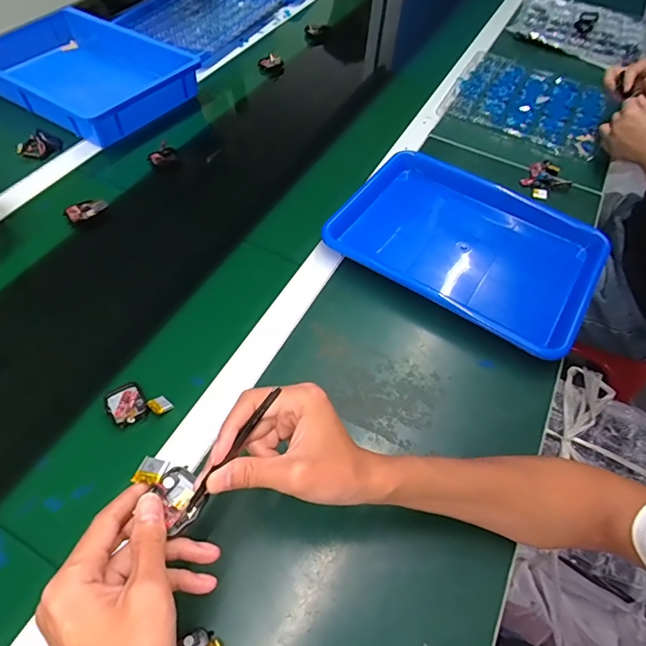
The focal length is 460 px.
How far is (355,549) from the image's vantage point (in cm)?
40.7

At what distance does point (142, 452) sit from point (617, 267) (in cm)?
82.2

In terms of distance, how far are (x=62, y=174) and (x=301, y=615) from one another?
0.671 meters

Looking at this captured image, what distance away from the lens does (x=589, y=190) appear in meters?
0.719

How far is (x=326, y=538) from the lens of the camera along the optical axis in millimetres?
412

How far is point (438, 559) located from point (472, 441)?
121mm

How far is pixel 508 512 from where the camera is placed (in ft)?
1.260

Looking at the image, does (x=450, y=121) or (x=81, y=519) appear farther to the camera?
(x=450, y=121)

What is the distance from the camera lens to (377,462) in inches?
13.88

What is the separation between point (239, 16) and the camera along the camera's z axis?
0.962 meters

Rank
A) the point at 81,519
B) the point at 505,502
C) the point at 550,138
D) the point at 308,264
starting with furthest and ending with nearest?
the point at 550,138 > the point at 308,264 > the point at 81,519 > the point at 505,502

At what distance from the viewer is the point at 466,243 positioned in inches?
24.67

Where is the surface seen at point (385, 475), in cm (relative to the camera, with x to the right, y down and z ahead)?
(4.8, 11.6, 34.7)

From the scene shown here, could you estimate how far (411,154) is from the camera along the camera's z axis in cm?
69.4

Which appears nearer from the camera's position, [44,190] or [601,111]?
[44,190]

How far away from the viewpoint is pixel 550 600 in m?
0.678

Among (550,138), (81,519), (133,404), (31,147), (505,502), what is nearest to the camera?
(505,502)

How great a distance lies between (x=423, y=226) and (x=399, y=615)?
46.7 centimetres

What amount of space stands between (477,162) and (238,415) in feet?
2.129

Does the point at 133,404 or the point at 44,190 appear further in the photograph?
the point at 44,190

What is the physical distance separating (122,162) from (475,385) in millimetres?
606

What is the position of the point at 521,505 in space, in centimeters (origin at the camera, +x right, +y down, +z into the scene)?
(16.6, 15.3, 38.2)

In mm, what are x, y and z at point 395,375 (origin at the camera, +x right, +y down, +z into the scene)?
(81, 59, 513)
